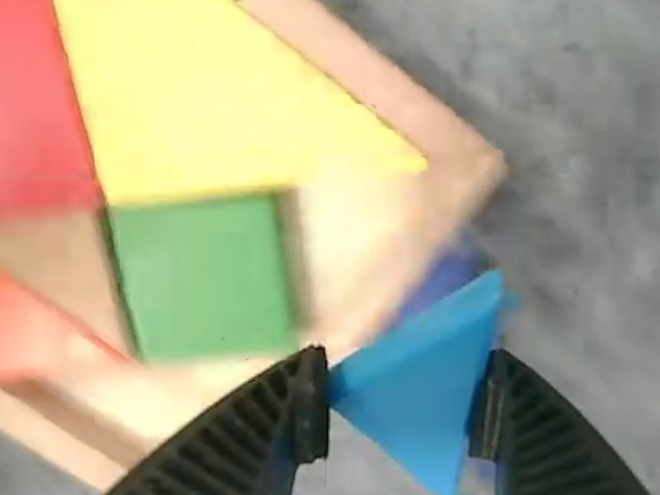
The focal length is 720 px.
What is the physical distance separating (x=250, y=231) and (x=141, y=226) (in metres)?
0.024

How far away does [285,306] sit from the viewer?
0.163 m

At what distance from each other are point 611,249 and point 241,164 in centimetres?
8.5

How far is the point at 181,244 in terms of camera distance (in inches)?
6.36

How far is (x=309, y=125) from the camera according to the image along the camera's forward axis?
15.2 cm

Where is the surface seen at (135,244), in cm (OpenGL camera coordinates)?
(-4.2, 0.1, -16.2)

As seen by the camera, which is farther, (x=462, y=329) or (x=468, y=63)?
(x=468, y=63)

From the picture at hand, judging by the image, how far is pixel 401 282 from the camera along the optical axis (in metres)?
0.161

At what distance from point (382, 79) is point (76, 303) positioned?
8.5cm

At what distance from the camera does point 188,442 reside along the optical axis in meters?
0.103

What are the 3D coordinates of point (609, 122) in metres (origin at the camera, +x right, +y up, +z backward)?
(0.061, 0.027, -0.154)

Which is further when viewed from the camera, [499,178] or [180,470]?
[499,178]

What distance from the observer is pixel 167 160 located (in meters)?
0.157

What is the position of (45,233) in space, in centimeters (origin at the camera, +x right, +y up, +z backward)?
(-6.2, 0.3, -16.5)

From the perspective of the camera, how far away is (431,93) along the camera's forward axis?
6.13 inches

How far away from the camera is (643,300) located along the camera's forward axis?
0.538 feet

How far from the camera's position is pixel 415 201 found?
0.513ft

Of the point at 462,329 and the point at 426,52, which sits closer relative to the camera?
the point at 462,329

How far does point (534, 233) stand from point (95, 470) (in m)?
0.119
